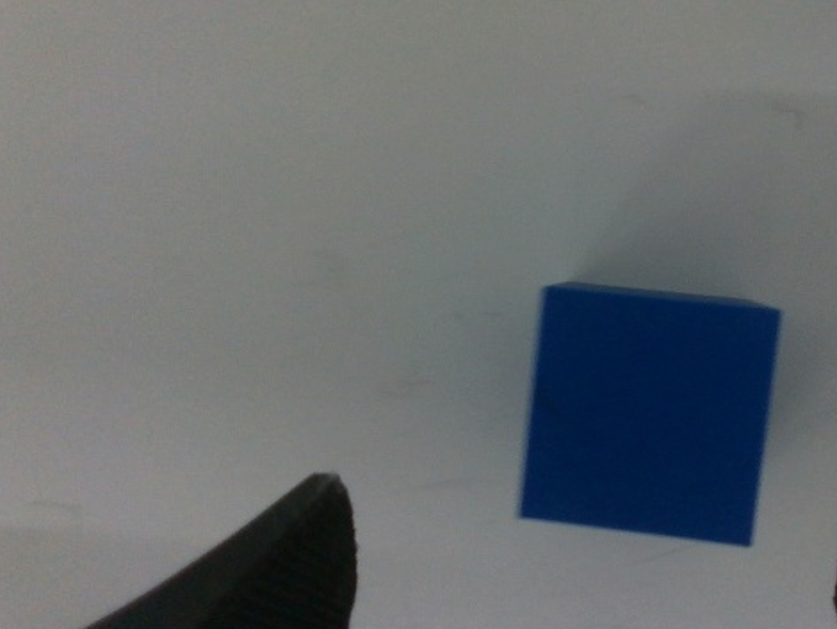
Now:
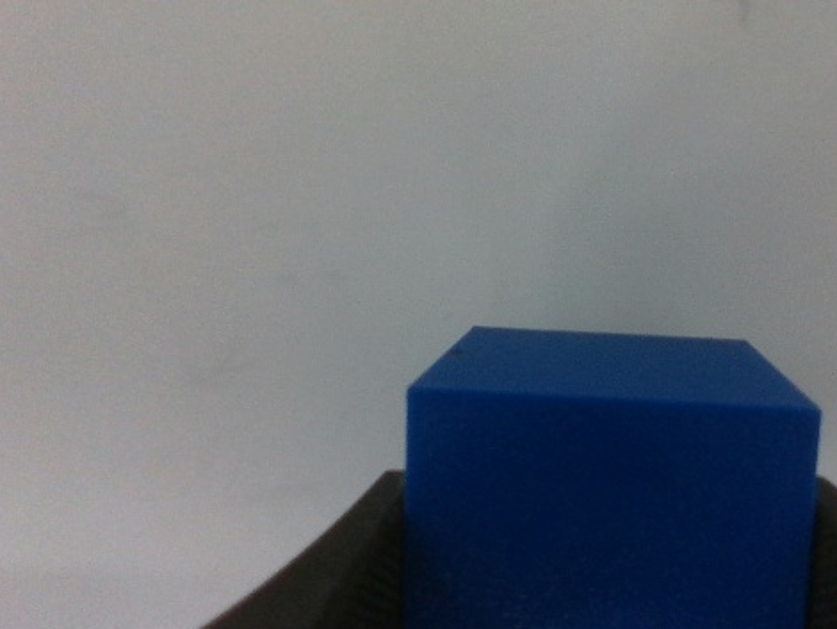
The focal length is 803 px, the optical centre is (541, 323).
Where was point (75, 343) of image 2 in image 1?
[300, 358]
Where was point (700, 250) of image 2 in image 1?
[778, 286]
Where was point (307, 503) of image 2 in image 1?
[469, 484]
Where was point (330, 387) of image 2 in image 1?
[489, 393]
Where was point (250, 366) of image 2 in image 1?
[429, 376]
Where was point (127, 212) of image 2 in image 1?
[343, 261]
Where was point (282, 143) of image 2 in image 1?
[460, 209]
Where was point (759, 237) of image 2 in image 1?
[825, 276]
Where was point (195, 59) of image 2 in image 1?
[398, 149]
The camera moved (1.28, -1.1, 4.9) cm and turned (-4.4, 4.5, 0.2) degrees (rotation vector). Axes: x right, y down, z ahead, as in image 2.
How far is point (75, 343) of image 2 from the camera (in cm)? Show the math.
Same point in image 1: (300, 358)
Lens distortion: small
Without the rotation = (300, 358) rotated by (4.4, -4.5, -0.2) degrees = (230, 297)
Disparity in x = 230 - 75 = 155 px
Pixels from centre = 230 - 541 = -311 px
Depth = (focal length * move right - pixels from centre * move ahead) / disparity = (803 * 1.28 - (-311) * 4.9) / 155 = (1027.84 - (-1523.9)) / 155 = 2551.74 / 155 = 16.5 cm
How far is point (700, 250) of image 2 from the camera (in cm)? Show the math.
Same point in image 1: (778, 286)
Lens distortion: small
Without the rotation = (778, 286) rotated by (4.4, -4.5, -0.2) degrees = (712, 224)
Disparity in y = 224 - 250 = -26 px
Pixels from centre = 224 - 323 = -99 px
Depth = (focal length * move down - pixels from centre * move ahead) / disparity = (803 * (-1.1) - (-99) * 4.9) / (-26) = (-883.3 - (-485.1)) / (-26) = -398.2 / (-26) = 15.3 cm
